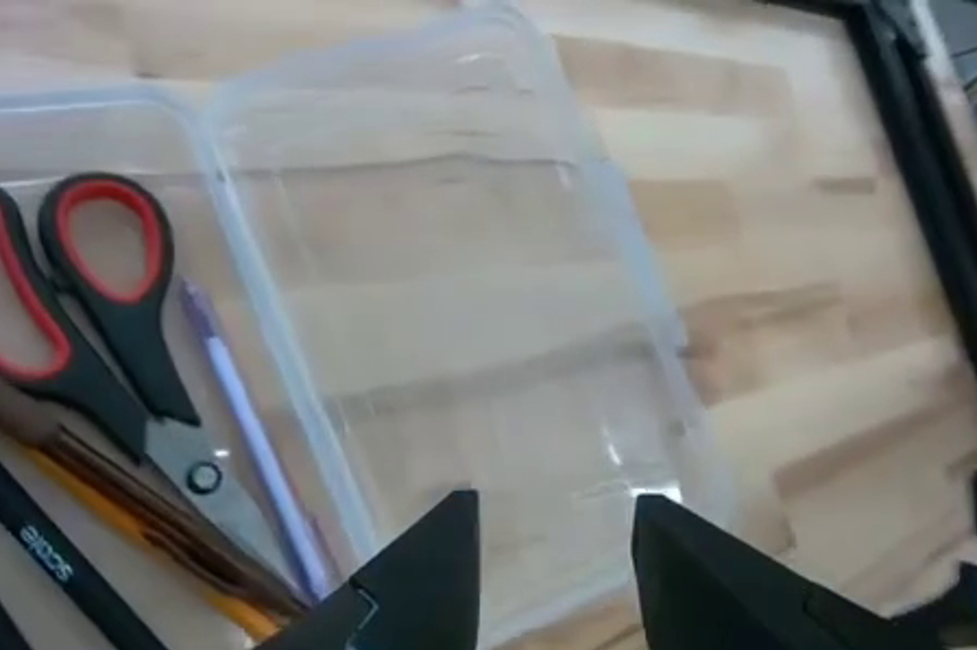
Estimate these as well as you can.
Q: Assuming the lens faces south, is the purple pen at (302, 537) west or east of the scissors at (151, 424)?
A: west
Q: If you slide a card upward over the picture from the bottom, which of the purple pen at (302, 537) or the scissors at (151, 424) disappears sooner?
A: the purple pen
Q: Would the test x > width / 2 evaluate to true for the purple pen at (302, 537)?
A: no
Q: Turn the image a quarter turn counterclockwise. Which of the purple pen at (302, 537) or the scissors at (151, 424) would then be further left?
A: the scissors
